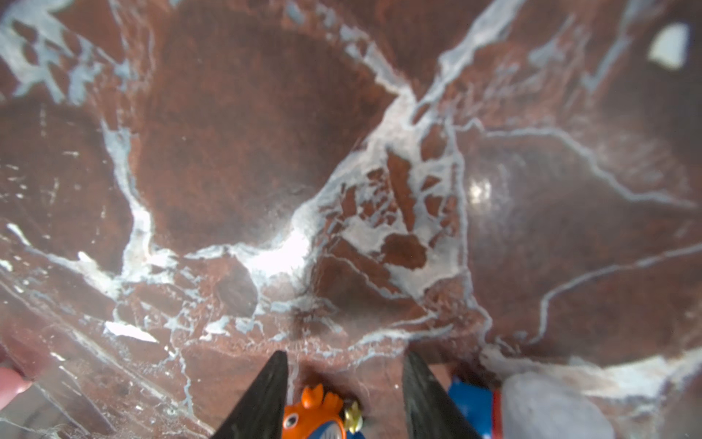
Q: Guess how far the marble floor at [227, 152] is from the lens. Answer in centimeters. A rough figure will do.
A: 7 cm from the camera.
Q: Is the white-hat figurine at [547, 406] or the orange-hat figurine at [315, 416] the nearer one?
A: The white-hat figurine sits closer.
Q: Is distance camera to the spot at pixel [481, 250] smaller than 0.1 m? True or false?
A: True.
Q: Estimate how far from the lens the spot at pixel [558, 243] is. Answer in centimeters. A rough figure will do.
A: It's about 7 cm away.
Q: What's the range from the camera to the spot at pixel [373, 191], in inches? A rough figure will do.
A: The camera is 3 in from the spot at pixel [373, 191].
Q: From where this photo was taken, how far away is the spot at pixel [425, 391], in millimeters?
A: About 72 mm from the camera.
